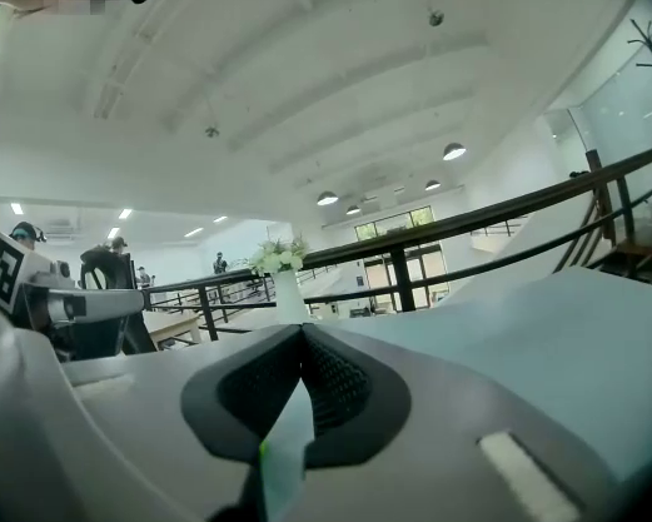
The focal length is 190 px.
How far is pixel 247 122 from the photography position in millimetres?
2755

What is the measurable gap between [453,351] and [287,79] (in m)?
3.52

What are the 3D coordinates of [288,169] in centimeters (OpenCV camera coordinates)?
(-101.3, -251.4, 477.6)

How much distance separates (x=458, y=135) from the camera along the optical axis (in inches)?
169.06

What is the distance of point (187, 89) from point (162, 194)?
1768 mm

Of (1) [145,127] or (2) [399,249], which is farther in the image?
(1) [145,127]

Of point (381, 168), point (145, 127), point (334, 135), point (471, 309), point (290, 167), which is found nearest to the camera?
point (471, 309)

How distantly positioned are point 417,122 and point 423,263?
204.27 inches

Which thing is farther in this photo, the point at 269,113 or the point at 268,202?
the point at 268,202

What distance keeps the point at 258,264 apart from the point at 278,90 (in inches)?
129.52

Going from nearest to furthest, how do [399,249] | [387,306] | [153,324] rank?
[399,249], [153,324], [387,306]

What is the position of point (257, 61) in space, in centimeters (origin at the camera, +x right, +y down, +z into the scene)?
(-85.0, -259.4, 158.5)

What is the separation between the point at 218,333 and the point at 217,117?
10.956 ft

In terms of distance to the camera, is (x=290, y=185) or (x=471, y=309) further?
(x=290, y=185)

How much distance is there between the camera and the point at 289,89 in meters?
2.31

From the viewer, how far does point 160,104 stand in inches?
62.43

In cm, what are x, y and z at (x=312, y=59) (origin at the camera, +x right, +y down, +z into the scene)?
(-11.9, -285.8, 182.7)

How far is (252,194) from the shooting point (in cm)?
453.7

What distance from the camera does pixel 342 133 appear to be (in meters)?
3.84

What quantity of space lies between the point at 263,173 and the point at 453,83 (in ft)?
16.37

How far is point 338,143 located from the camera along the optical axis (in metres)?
4.06

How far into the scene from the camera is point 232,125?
8.884ft

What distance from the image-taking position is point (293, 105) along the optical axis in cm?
270.7
